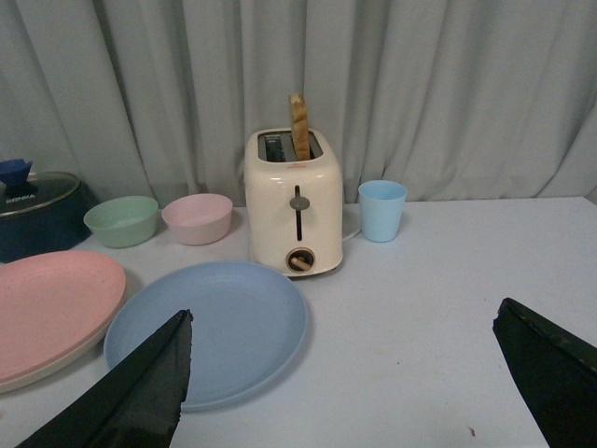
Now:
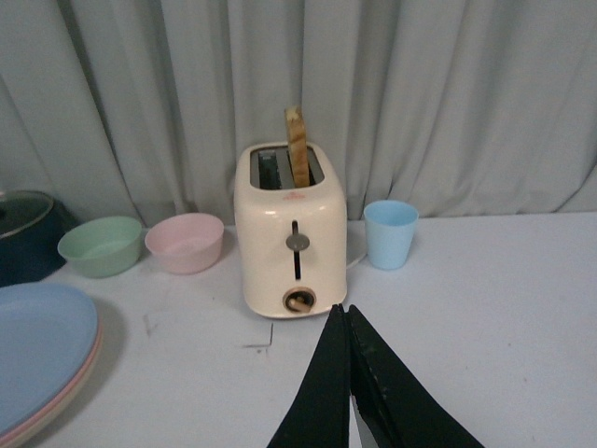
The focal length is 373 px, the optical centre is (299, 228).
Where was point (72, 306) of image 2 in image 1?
[99, 266]
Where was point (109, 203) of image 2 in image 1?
[128, 185]
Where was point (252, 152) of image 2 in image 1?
[259, 135]
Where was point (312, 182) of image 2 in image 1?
[312, 157]
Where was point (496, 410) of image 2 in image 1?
[470, 347]
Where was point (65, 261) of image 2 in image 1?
[90, 233]
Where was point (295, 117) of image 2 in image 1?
[298, 100]
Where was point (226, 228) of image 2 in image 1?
[234, 207]
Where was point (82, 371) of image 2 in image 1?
[113, 311]
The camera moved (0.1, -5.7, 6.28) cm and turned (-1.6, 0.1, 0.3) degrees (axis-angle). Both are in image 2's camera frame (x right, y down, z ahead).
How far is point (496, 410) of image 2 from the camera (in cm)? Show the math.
Same point in image 1: (470, 347)
Lens distortion: small
Corrected for the turn = (470, 347) rotated by (1.6, -0.1, -0.3) degrees = (468, 335)
Shift in y = 335 − 410 = -75 px
Pixels from centre = 335 − 228 = 107 px
Depth = (focal length × move down − pixels from centre × move ahead) ÷ shift = (373 × (-5.7) − 107 × 6.28) ÷ (-75) = (-2126.1 − 671.96) ÷ (-75) = -2798.06 ÷ (-75) = 37.3 cm
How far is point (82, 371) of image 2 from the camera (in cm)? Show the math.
Same point in image 1: (113, 311)
Lens distortion: small
Corrected for the turn = (113, 311) rotated by (1.6, -0.1, -0.3) degrees = (114, 301)
Shift in y = 301 − 371 = -70 px
Pixels from centre = 301 − 228 = 73 px
Depth = (focal length × move down − pixels from centre × move ahead) ÷ shift = (373 × (-5.7) − 73 × 6.28) ÷ (-70) = (-2126.1 − 458.44) ÷ (-70) = -2584.54 ÷ (-70) = 36.9 cm
